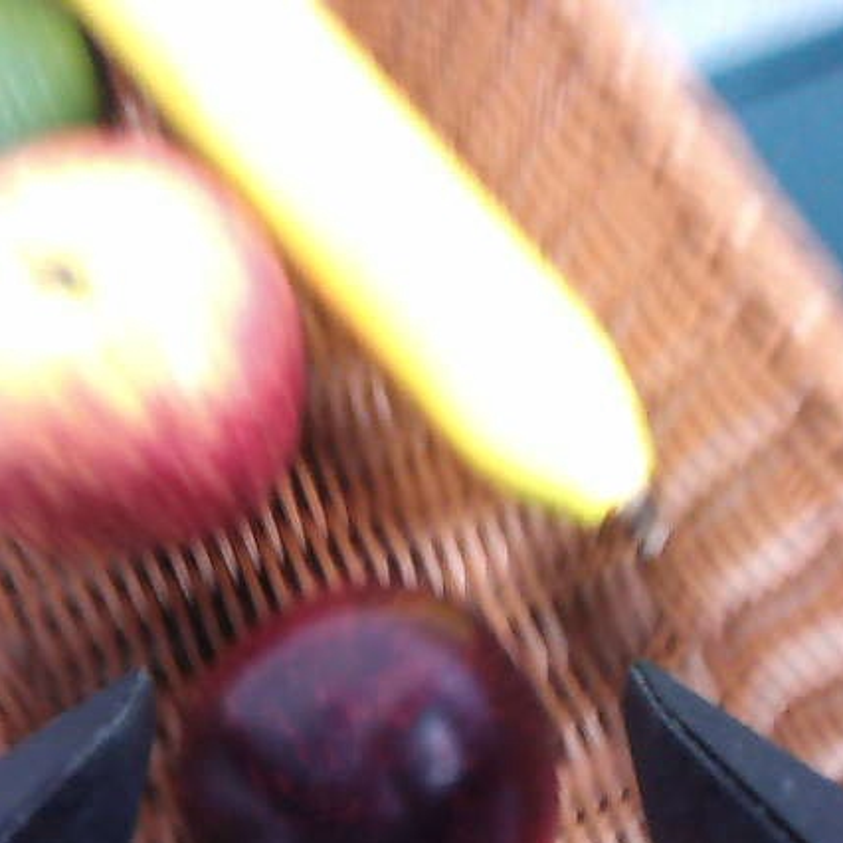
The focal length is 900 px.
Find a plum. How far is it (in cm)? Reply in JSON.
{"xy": [374, 770], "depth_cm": 12.6}
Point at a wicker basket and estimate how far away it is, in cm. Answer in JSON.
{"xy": [772, 592], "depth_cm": 16.8}
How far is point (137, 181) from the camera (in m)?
0.155
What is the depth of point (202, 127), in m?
0.181
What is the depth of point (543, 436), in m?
0.165
